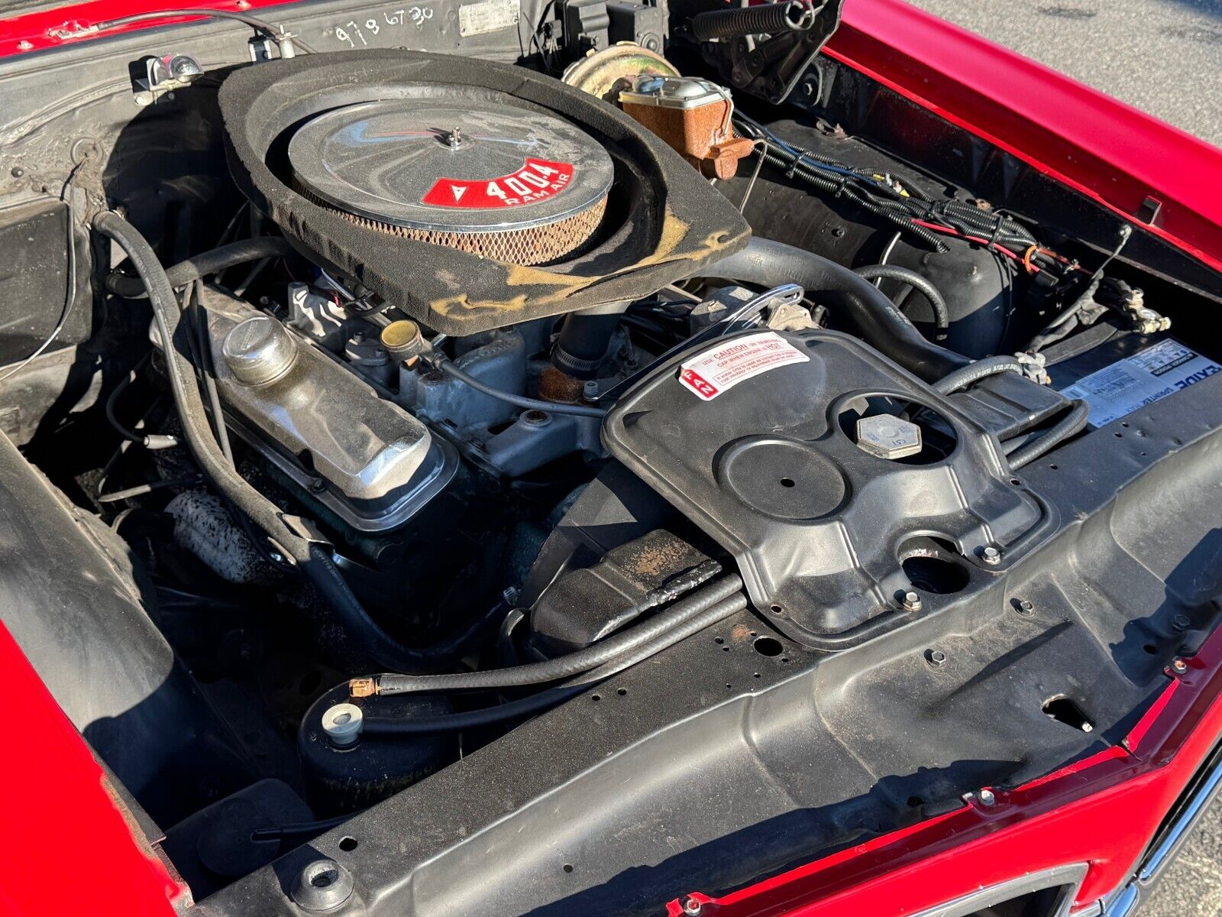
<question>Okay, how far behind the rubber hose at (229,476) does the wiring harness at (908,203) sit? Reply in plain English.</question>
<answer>Relative to the camera, the wiring harness at (908,203) is deeper than the rubber hose at (229,476) by 0.46 m.</answer>
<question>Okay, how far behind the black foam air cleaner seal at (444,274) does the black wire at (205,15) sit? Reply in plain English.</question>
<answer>Relative to the camera, the black wire at (205,15) is deeper than the black foam air cleaner seal at (444,274) by 0.33 m.</answer>
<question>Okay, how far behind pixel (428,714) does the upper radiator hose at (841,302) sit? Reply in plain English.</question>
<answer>Relative to the camera, the upper radiator hose at (841,302) is deeper than pixel (428,714) by 0.48 m.</answer>
